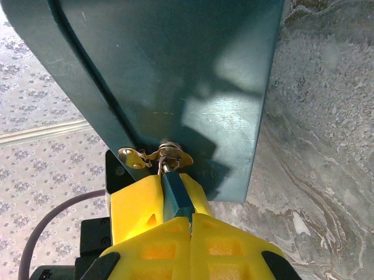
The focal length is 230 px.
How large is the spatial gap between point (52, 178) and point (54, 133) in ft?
0.55

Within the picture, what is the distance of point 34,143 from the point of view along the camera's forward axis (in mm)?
828

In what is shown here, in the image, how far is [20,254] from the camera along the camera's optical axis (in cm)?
71.3

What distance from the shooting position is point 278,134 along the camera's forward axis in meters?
0.18

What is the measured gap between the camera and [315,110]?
13.0cm

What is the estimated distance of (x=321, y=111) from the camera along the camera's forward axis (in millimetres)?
125

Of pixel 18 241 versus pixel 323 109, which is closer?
pixel 323 109

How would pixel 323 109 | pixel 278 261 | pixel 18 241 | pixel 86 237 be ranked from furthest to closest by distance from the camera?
pixel 18 241 → pixel 86 237 → pixel 323 109 → pixel 278 261

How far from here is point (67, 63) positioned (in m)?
0.07

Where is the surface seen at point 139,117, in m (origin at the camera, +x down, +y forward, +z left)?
(-0.010, 0.094, 0.020)

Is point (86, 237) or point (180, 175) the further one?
point (86, 237)

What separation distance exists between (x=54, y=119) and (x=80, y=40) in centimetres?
85.0

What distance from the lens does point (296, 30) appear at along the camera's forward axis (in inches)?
5.15

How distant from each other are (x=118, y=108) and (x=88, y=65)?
2.2 centimetres

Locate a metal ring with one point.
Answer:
(161, 164)

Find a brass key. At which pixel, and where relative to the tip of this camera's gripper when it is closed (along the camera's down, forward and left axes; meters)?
(132, 157), offset (-0.026, 0.023, 0.029)

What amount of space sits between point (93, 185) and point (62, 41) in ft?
2.61

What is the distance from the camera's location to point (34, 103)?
0.69 metres

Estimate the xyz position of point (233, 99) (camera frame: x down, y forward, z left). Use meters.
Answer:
(-0.014, 0.082, -0.016)

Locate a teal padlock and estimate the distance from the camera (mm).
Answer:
[176, 197], 98 mm
